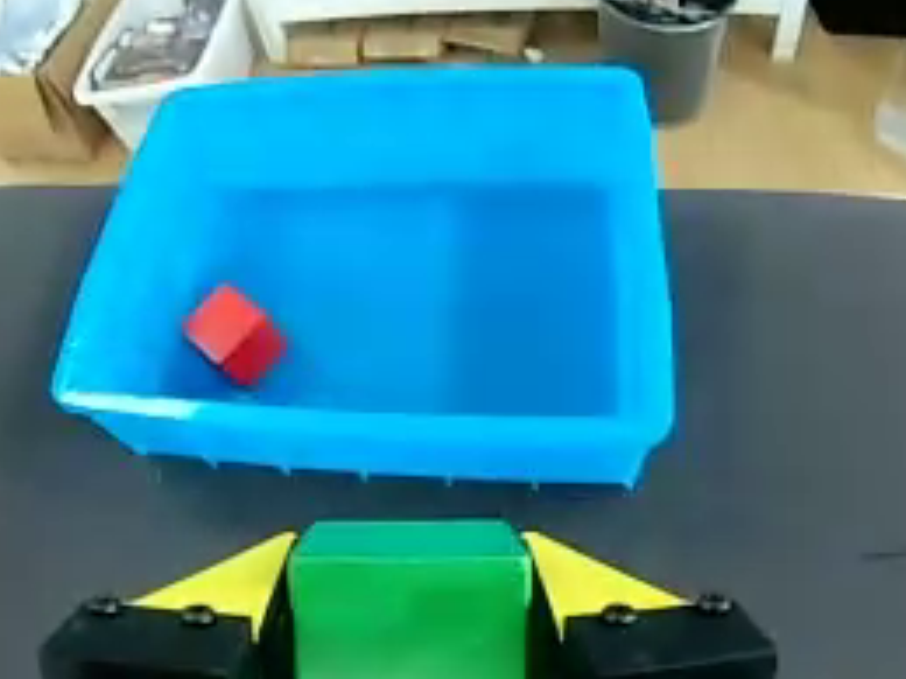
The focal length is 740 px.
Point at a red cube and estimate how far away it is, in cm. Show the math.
Position in the image: (232, 337)
Endpoints: (201, 302), (267, 369)
Span in the image = sqrt((267 - 201)**2 + (369 - 302)**2) = 94 px
Real span ~ 4.1 cm
Distance = focal length * real span / span in the image = 740 * 4.1 / 94 = 32.3 cm
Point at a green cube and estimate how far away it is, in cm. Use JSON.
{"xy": [407, 645], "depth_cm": 9.2}
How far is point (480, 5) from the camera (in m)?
1.402
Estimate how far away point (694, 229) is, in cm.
33.7
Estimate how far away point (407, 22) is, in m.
1.524
